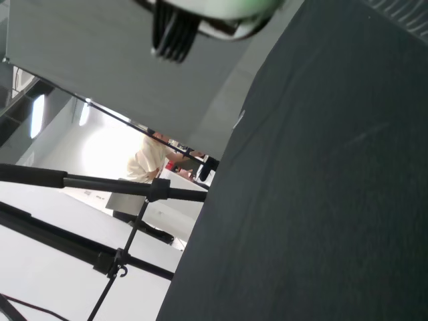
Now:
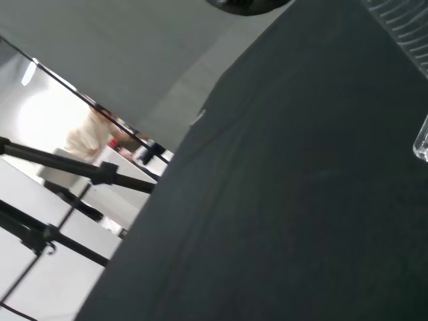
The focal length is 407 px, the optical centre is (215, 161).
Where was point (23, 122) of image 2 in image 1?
[86, 160]
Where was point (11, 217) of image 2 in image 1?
[81, 246]
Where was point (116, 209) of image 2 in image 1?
[182, 228]
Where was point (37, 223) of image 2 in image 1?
[108, 249]
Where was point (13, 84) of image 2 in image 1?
[72, 127]
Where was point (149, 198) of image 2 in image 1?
[203, 205]
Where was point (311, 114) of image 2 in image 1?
[345, 82]
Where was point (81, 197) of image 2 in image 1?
[141, 217]
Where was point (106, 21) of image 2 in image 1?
[141, 47]
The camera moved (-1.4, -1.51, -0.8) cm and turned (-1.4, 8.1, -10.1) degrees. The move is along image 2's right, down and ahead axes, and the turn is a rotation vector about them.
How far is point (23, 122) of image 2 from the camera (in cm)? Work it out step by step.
Same point in image 1: (86, 160)
Lens distortion: small
Without the rotation = (86, 160) rotated by (1.4, -8.1, 10.1) degrees = (23, 121)
Shift in y = 121 − 122 = -1 px, too small to triangulate
Depth by eye ≈ 561.6 cm
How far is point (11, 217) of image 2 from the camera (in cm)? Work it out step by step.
Same point in image 1: (81, 246)
Lens distortion: small
Without the rotation = (81, 246) rotated by (1.4, -8.1, 10.1) degrees = (2, 209)
Shift in x = 2 − 11 = -9 px, too small to triangulate
Depth by eye ≈ 73.3 cm
